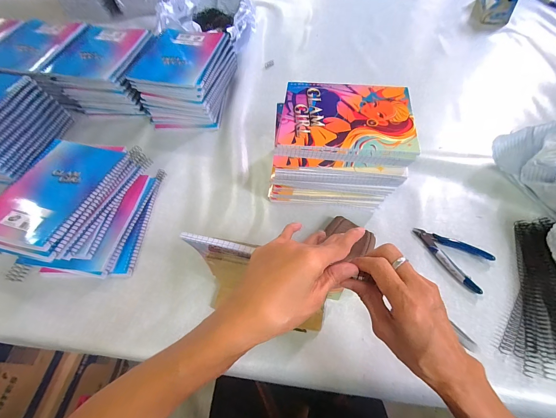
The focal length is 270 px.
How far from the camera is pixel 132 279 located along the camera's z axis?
441 mm

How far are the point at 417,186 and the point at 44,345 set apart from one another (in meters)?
0.676

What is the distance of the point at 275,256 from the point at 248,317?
0.182ft

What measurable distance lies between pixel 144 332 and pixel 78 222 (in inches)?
7.74

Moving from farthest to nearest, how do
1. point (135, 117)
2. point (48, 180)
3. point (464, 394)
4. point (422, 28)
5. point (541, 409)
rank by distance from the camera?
point (422, 28), point (135, 117), point (48, 180), point (541, 409), point (464, 394)

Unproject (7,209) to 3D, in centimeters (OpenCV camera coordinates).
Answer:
(-41.4, 0.1, 41.8)

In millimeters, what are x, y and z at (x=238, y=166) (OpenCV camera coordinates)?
(-83, -89, 575)

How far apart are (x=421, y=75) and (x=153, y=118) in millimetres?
679

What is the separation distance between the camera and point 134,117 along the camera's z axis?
0.662 m

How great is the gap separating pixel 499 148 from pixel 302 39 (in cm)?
62.7

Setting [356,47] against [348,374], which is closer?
[348,374]

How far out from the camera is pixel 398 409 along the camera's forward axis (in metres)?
1.025

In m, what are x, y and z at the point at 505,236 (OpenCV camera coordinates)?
(0.384, 0.047, 0.459)

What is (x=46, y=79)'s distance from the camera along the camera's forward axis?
1.977ft

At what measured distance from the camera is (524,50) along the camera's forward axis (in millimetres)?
773

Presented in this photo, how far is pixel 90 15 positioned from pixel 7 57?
427 mm

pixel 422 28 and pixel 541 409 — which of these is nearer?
pixel 541 409

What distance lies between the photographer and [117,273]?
0.443 meters

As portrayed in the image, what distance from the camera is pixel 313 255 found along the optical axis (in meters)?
0.235

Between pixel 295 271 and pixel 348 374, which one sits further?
pixel 348 374

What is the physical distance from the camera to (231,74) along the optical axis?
682 mm

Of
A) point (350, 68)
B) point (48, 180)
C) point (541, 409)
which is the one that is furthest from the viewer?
point (350, 68)

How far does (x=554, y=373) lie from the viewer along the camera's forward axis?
1.144ft
